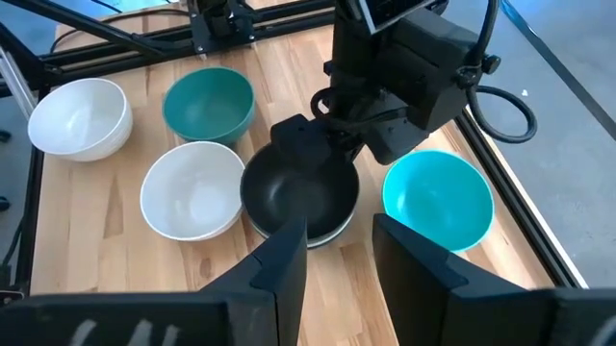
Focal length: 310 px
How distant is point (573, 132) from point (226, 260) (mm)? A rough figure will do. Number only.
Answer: 1871
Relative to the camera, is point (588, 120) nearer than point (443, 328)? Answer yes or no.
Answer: No.
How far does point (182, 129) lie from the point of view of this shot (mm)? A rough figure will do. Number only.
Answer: 536
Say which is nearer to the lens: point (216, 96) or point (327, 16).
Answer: point (216, 96)
